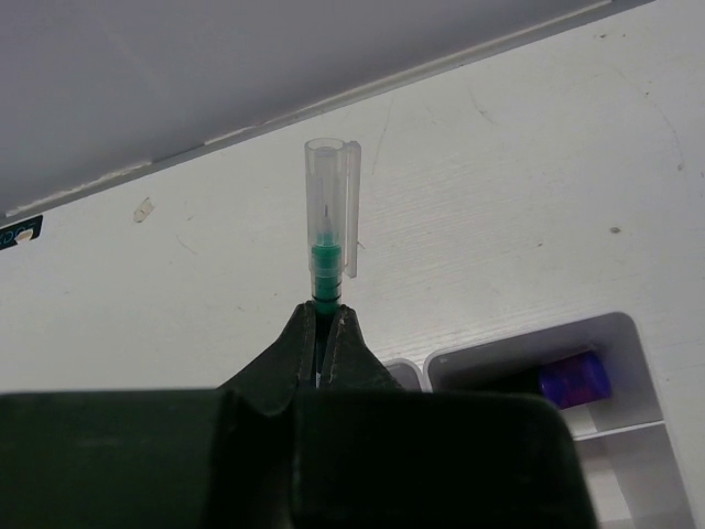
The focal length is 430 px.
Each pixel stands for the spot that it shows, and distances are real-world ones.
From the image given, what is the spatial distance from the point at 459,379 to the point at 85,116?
471 millimetres

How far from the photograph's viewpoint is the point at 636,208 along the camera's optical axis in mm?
335

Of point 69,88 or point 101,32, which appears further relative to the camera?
point 69,88

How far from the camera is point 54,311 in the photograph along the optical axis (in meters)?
0.472

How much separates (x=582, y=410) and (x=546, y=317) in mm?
70

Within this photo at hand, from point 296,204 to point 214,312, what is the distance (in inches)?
5.21

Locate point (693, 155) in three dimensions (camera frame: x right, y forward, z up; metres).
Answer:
(0.275, 0.337, 0.089)

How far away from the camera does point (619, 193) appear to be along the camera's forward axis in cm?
34.3

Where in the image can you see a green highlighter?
[327, 231]

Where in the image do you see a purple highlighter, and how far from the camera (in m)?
(573, 378), 0.239 m

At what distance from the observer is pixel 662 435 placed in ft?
0.617

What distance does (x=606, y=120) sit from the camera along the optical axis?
37.0cm

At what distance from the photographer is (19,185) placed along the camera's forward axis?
54.4 cm

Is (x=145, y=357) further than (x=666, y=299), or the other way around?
(x=145, y=357)

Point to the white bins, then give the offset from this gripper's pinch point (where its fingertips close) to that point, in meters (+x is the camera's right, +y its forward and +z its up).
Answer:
(529, 342), offset (0.095, 0.058, -0.019)

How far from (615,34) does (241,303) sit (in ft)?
1.416

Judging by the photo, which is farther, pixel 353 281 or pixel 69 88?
pixel 69 88

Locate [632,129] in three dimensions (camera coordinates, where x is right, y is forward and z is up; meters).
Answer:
(0.243, 0.360, 0.117)

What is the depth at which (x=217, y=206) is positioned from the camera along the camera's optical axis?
46.2cm

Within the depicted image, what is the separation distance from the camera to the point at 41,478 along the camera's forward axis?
3.0cm
